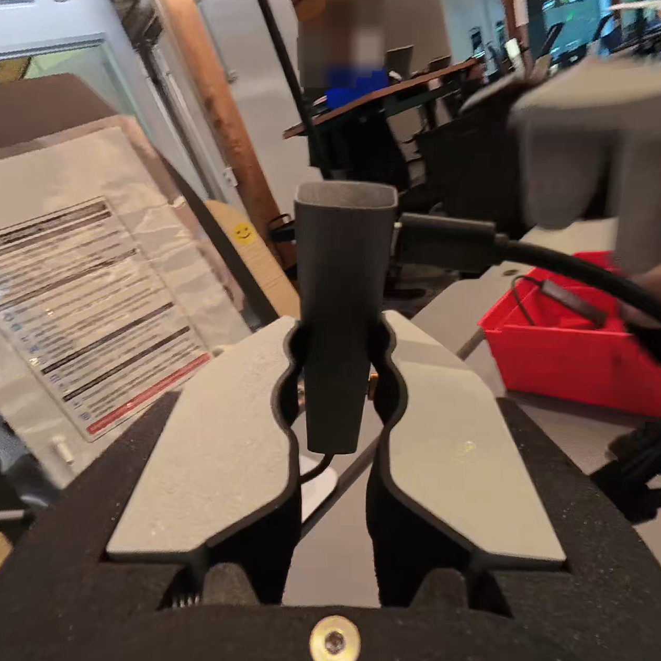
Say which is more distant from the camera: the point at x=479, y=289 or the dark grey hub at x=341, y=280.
The point at x=479, y=289.
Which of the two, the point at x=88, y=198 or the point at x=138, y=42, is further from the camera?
The point at x=138, y=42.
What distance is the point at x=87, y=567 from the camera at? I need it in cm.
6.0 cm.
